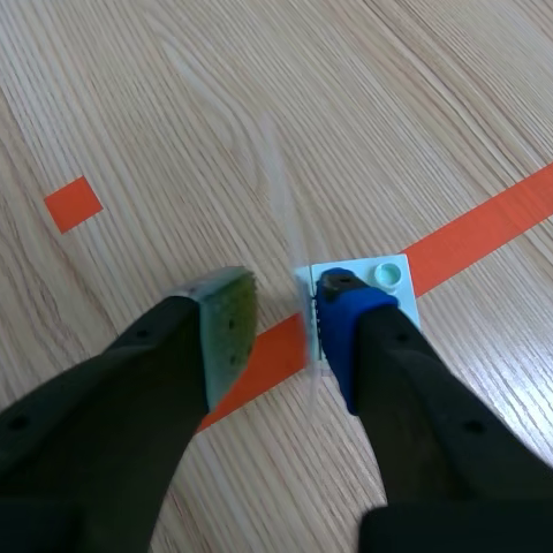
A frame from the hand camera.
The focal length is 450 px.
depth of the small red square: 7.9 inches.
width of the small red square in scene: 0.8 inches.
